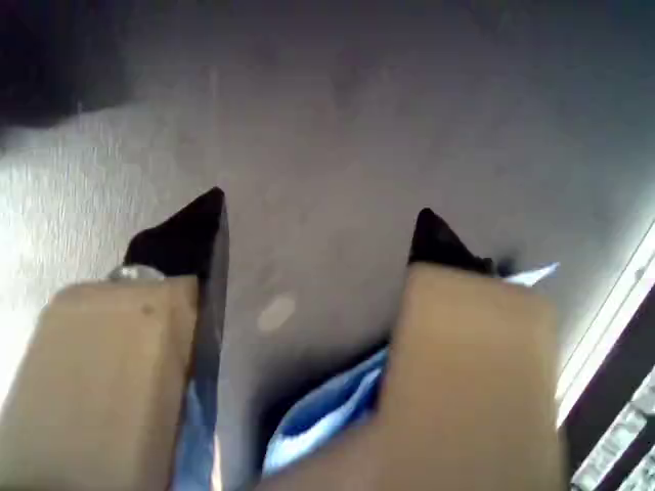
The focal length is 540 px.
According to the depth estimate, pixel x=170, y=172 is 97mm from the camera.
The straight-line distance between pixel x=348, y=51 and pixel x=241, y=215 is 39mm.
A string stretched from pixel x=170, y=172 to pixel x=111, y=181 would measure 11mm.
